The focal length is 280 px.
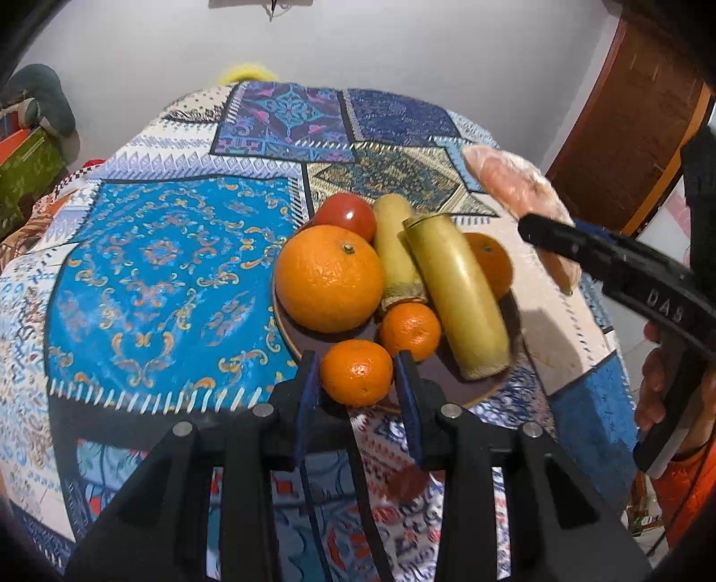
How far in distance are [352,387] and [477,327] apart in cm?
8.7

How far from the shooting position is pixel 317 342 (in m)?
0.164

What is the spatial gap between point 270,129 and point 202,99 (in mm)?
137

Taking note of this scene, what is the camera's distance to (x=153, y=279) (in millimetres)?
163

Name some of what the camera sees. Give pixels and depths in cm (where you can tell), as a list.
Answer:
- tomato [347, 215]: 19.3 cm
- wooden door [627, 134]
- brown plate [475, 394]: 15.3 cm

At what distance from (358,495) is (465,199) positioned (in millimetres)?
359

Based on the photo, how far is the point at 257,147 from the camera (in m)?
0.310

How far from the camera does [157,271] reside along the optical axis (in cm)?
16.8

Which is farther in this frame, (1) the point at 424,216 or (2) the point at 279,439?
(1) the point at 424,216

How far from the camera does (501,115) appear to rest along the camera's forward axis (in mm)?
1272

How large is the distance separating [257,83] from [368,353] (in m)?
0.520

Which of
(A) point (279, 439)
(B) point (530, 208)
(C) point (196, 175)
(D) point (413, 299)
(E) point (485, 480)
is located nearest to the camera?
(E) point (485, 480)

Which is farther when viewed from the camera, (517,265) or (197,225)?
(517,265)

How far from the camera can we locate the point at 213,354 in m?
0.148

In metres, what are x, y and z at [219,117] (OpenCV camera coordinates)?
(-0.201, -0.246, 0.302)

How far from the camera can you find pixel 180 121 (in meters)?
0.272

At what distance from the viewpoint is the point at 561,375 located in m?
0.202

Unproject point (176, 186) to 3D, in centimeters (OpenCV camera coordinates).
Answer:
(-20.2, -11.2, 24.0)
